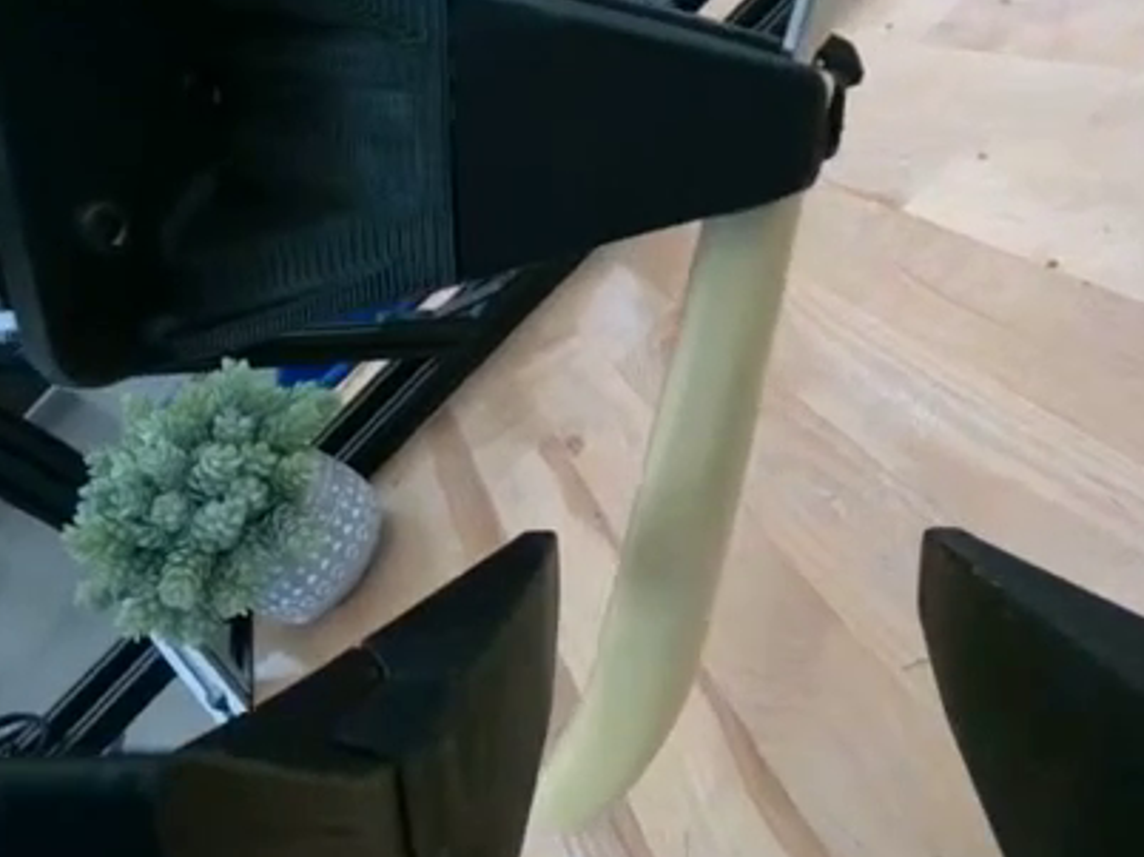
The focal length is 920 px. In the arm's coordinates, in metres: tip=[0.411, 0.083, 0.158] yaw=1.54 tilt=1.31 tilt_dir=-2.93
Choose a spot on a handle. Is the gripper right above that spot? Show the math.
Handle: pixel (687, 488)
Spot straight below the gripper: (735, 567)
Gap right in the image ~ 0.002 m
Gap up in the image ~ 0.004 m
Image right, in the arm's axes = (cos(yaw), sin(yaw)) = (cos(1.54), sin(1.54)) = (0.031, 1.000)
Image up, in the arm's axes = (-sin(yaw), cos(yaw)) = (-1.000, 0.031)
Move = gap right * image right + gap up * image up = 0.002 * (0.031, 1.000) + 0.004 * (-1.000, 0.031) = (-0.004, 0.002) m
Goal = tip + move = (0.411, 0.083) + (-0.004, 0.002) = (0.407, 0.085) m
Length of the move = sqrt((-0.004)**2 + 0.002**2) = 0.004 m
Lined up (within 0.02 m)? 0.004 < 0.02, so yes
